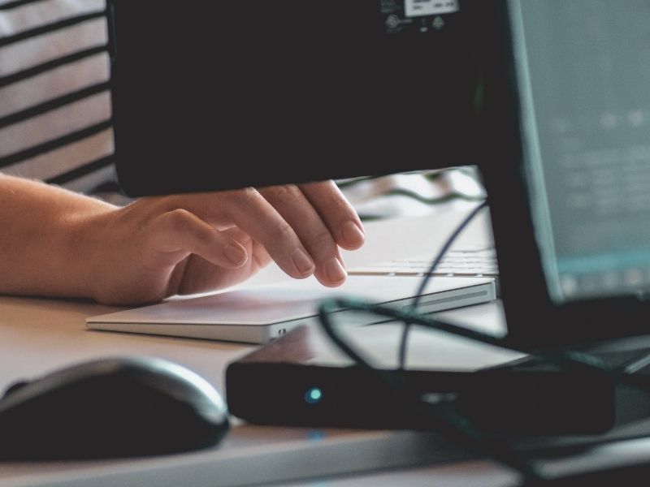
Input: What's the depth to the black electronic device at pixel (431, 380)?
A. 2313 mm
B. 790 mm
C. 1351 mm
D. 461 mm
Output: D. 461 mm
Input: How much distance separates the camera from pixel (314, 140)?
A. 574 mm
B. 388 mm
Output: A. 574 mm
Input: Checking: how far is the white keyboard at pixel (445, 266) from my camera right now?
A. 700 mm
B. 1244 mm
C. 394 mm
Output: A. 700 mm
